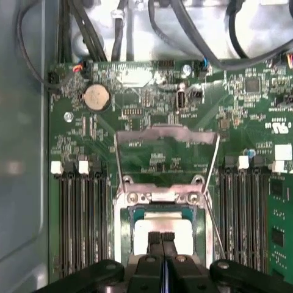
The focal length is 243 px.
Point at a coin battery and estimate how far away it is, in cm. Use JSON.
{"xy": [96, 96], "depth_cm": 18.7}
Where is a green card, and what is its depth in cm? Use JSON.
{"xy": [283, 226], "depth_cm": 16.2}
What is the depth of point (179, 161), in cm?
18.9
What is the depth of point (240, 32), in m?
0.205
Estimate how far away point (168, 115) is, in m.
0.191
